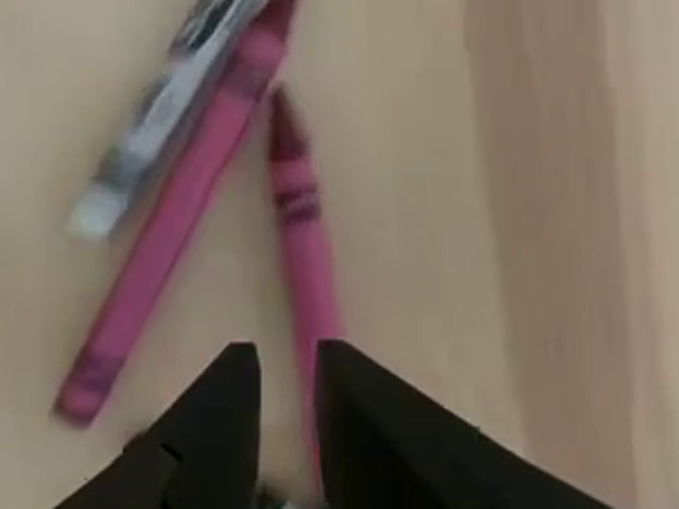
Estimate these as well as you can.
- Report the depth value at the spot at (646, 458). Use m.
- That's 0.166 meters.
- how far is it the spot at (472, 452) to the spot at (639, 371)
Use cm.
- About 10.2 centimeters apart.
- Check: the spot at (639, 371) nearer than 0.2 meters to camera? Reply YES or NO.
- YES
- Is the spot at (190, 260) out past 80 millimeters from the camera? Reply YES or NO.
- YES
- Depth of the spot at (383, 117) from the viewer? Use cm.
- Its depth is about 14.2 centimeters.
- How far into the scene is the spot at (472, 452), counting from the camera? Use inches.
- Estimated at 2.9 inches.
